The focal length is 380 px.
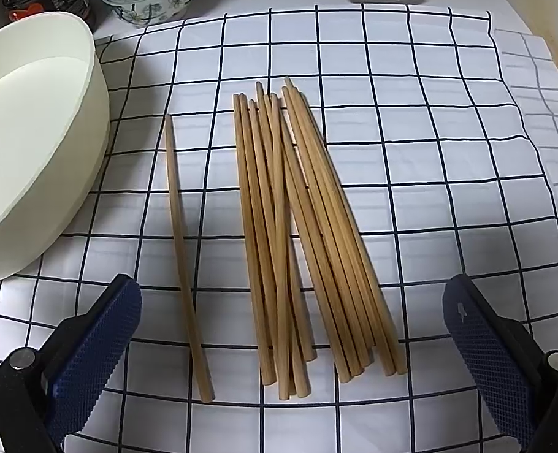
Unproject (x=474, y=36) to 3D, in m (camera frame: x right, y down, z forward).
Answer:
(0.204, -0.193, 0.319)

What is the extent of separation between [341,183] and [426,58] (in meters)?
0.168

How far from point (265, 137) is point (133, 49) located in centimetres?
19.0

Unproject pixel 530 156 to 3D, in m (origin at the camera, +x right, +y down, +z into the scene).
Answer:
(0.216, -0.055, 0.268)

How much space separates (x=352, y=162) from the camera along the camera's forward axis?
0.945 feet

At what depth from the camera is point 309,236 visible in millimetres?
263

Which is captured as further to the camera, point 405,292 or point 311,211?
point 311,211

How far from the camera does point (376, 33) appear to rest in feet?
1.080

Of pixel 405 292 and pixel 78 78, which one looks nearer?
pixel 405 292

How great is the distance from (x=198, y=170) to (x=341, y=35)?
0.192 meters

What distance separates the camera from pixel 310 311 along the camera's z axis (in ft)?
0.805

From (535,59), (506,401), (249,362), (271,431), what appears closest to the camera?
(506,401)

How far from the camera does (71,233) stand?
28.0 centimetres

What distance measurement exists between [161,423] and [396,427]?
0.150 meters

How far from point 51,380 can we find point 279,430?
0.594 feet

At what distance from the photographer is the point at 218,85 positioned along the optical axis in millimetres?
330

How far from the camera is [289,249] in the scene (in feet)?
0.860

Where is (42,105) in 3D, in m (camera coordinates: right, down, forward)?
(-0.242, -0.114, 0.314)

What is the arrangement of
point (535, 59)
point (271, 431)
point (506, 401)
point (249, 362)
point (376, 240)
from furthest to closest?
1. point (535, 59)
2. point (376, 240)
3. point (249, 362)
4. point (271, 431)
5. point (506, 401)

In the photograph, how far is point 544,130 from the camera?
0.285 metres

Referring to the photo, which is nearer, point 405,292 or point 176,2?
point 405,292

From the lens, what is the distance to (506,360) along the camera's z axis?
71 mm

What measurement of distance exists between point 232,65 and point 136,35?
0.430 feet
